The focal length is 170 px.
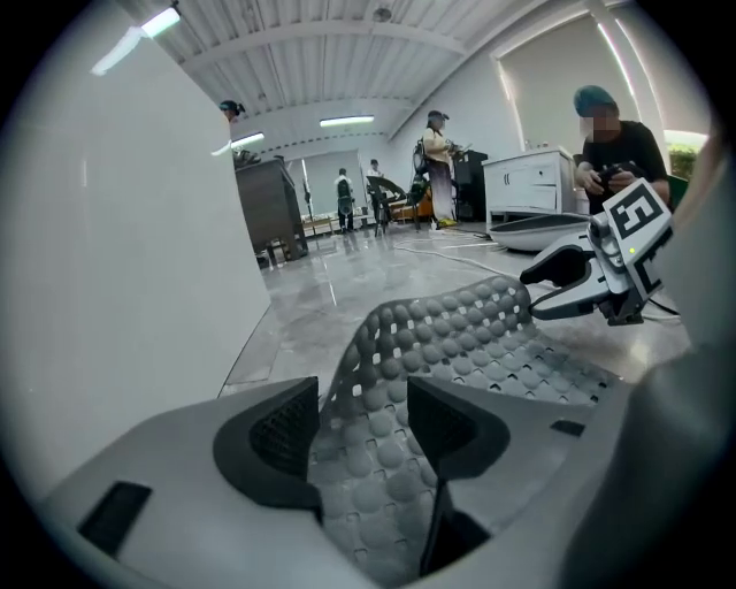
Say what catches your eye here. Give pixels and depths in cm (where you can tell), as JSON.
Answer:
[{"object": "mat", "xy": [459, 335], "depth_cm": 20.6}, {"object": "tub wall", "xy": [115, 230]}]

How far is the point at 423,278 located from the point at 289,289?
1.465 feet

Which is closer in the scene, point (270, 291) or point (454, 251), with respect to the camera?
point (270, 291)

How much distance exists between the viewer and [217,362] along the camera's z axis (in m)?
0.208

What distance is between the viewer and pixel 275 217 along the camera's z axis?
1094mm

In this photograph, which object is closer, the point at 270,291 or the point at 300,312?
the point at 300,312

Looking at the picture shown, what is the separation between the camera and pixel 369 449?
121 mm

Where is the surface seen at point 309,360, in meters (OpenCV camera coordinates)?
(-0.083, 0.100, 0.242)

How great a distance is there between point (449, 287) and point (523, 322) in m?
0.202

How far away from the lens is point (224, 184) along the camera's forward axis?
0.304 m

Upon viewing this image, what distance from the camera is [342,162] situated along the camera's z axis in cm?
427.1

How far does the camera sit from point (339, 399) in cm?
16.7

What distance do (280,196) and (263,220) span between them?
0.204m

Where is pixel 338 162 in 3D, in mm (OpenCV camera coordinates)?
(-780, -3731, 4250)

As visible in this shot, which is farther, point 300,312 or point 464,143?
point 464,143

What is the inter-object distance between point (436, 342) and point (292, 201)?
197.8 cm

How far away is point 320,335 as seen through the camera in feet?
0.980

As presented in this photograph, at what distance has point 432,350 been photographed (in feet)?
0.638
